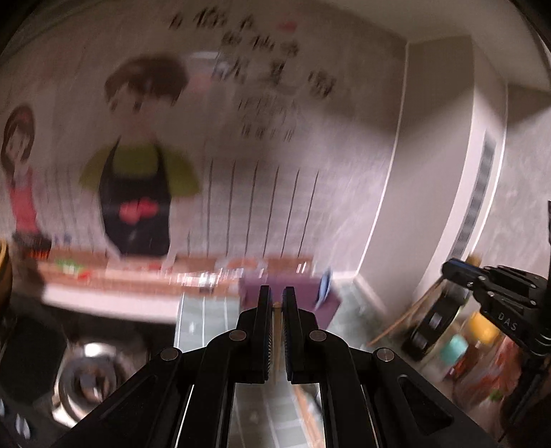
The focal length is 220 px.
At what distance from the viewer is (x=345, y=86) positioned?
35.5cm

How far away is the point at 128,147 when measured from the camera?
0.317 metres

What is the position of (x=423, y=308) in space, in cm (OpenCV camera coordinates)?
(34.5, 19.2, 40.0)

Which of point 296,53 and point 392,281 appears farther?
point 392,281

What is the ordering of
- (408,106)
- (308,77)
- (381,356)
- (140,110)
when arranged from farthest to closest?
1. (408,106)
2. (308,77)
3. (140,110)
4. (381,356)

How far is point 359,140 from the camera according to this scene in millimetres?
411

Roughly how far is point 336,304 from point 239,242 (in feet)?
0.759

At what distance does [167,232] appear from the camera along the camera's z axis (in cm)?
40.4

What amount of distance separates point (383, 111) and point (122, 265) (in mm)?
672

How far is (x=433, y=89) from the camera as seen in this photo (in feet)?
0.965

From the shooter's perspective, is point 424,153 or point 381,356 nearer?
point 381,356

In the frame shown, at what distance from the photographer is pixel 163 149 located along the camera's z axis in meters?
0.337

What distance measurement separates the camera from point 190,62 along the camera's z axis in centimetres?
28.0

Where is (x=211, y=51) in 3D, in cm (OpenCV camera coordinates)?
(-11.0, -29.8, 28.0)

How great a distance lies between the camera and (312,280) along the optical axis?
44.1cm

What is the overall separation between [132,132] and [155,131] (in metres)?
0.046

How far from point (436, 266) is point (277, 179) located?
1.195 ft

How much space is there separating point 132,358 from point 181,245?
0.823ft

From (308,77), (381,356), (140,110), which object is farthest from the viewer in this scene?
(308,77)

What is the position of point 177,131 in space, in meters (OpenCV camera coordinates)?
(-0.169, -0.162, 0.330)

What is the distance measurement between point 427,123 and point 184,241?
55.5cm

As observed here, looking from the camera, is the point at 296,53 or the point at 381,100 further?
the point at 381,100

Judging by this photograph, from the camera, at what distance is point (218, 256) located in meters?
0.454
